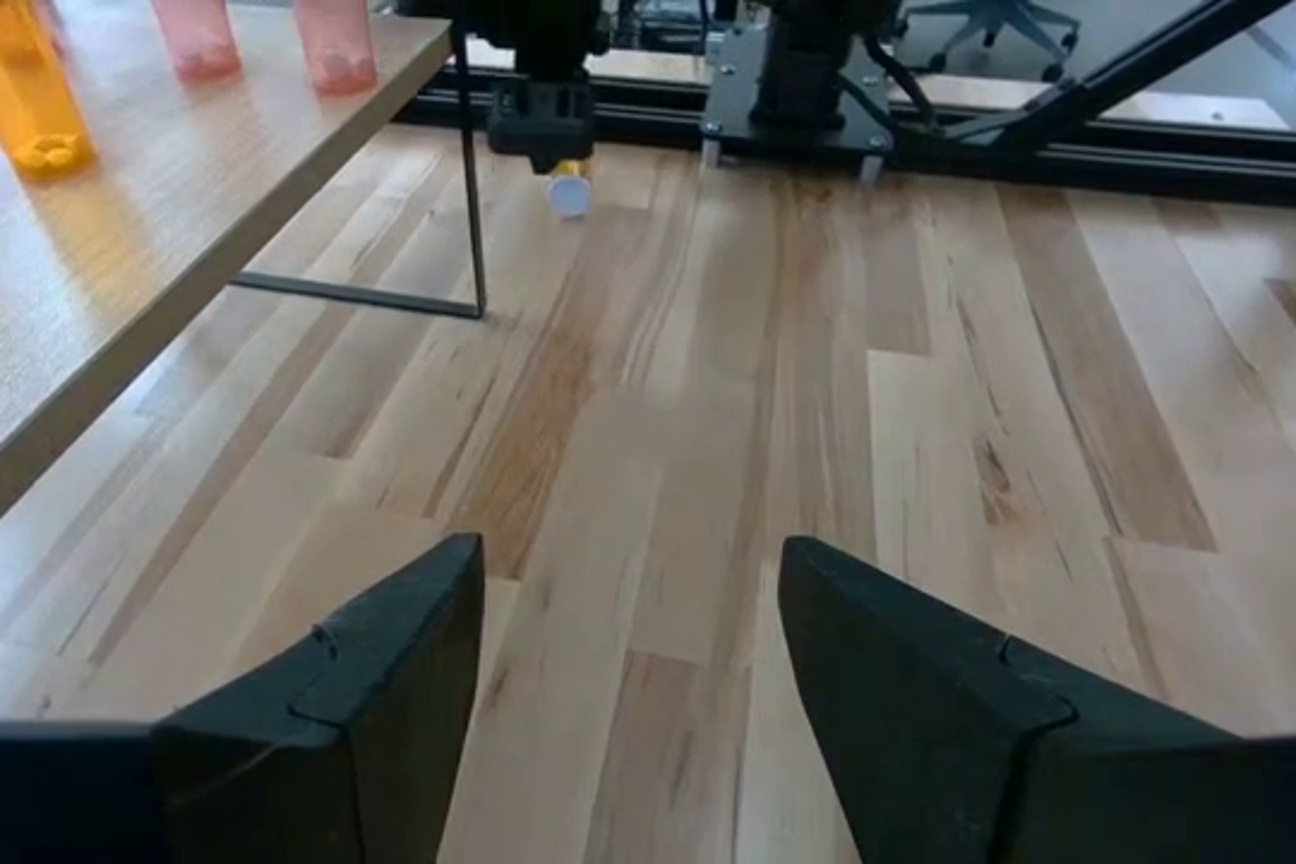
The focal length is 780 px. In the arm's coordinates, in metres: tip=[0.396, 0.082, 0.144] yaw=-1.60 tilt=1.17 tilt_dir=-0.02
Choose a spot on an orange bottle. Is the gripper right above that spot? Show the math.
Orange bottle: pixel (25, 123)
Where the gripper would land: below the image
Error right in the image ~ -0.166 m
Error up in the image ~ 0.150 m
Image right, in the arm's axes = (cos(yaw), sin(yaw)) = (cos(-1.60), sin(-1.60)) = (-0.029, -1.000)
Image up, in the arm's axes = (-sin(yaw), cos(yaw)) = (1.000, -0.029)
Move = error right * image right + error up * image up = -0.166 * (-0.029, -1.000) + 0.150 * (1.000, -0.029) = (0.155, 0.162) m
New position = tip + move = (0.396, 0.082) + (0.155, 0.162) = (0.551, 0.244) m
Distance to move = sqrt(0.155**2 + 0.162**2) = 0.224 m
Lined up (within 0.02 m)? 0.224 >= 0.02, so no
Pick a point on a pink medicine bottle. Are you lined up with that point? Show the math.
Pink medicine bottle: pixel (349, 70)
Where the gripper would land: below the image
Error right in the image ~ -0.088 m
Error up in the image ~ 0.208 m
Image right, in the arm's axes = (cos(yaw), sin(yaw)) = (cos(-1.60), sin(-1.60)) = (-0.029, -1.000)
Image up, in the arm's axes = (-sin(yaw), cos(yaw)) = (1.000, -0.029)
Move = error right * image right + error up * image up = -0.088 * (-0.029, -1.000) + 0.208 * (1.000, -0.029) = (0.211, 0.082) m
New position = tip + move = (0.396, 0.082) + (0.211, 0.082) = (0.607, 0.164) m
Distance to move = sqrt(0.211**2 + 0.082**2) = 0.226 m
Lined up (within 0.02 m)? 0.226 >= 0.02, so no
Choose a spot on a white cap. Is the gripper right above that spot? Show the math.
White cap: pixel (567, 188)
Where the gripper would land: below the image
Error right in the image ~ -0.020 m
Error up in the image ~ 0.387 m
Image right, in the arm's axes = (cos(yaw), sin(yaw)) = (cos(-1.60), sin(-1.60)) = (-0.029, -1.000)
Image up, in the arm's axes = (-sin(yaw), cos(yaw)) = (1.000, -0.029)
Move = error right * image right + error up * image up = -0.020 * (-0.029, -1.000) + 0.387 * (1.000, -0.029) = (0.388, 0.009) m
New position = tip + move = (0.396, 0.082) + (0.388, 0.009) = (0.784, 0.091) m
Distance to move = sqrt(0.388**2 + 0.009**2) = 0.388 m
Lined up (within 0.02 m)? 0.388 >= 0.02, so no
